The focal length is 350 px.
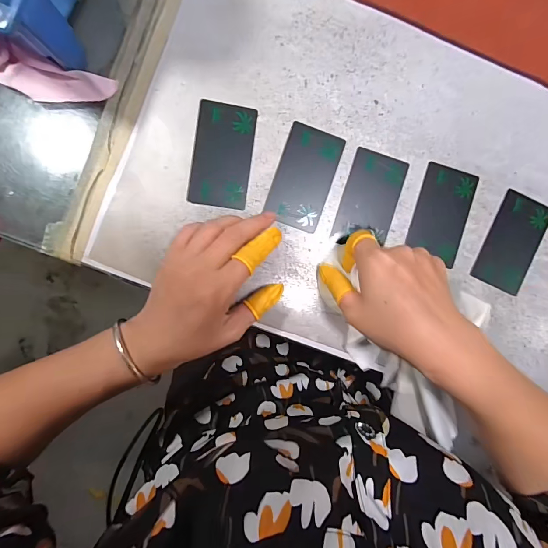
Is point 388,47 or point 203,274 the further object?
point 388,47

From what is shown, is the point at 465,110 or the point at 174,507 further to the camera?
the point at 465,110

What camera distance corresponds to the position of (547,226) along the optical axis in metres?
0.32

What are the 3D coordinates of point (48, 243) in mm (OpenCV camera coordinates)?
(-191, -26, 296)

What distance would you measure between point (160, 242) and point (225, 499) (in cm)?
19.6

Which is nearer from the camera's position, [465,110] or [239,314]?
[239,314]

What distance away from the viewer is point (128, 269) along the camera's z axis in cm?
29.2

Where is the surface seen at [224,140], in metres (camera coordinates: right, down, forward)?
(-0.042, -0.114, 0.297)

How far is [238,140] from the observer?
298 mm

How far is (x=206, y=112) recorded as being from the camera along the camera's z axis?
29.5 centimetres

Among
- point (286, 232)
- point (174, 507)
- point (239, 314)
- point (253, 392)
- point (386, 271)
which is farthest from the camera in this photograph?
point (253, 392)

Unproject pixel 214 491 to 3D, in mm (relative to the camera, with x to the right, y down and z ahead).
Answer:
(-30, 109, 175)

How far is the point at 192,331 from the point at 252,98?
7.92 inches

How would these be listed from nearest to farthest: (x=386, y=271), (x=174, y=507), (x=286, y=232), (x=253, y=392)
1. (x=174, y=507)
2. (x=386, y=271)
3. (x=286, y=232)
4. (x=253, y=392)

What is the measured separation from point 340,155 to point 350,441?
0.23 metres

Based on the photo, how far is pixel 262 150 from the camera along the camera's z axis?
30.0cm

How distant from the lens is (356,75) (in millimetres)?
303

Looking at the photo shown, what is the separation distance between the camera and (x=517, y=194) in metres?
0.32

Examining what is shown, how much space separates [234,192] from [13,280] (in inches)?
41.73

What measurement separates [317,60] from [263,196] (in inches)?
4.97

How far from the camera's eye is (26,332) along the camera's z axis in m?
1.07

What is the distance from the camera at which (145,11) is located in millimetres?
292

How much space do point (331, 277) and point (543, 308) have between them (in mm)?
207
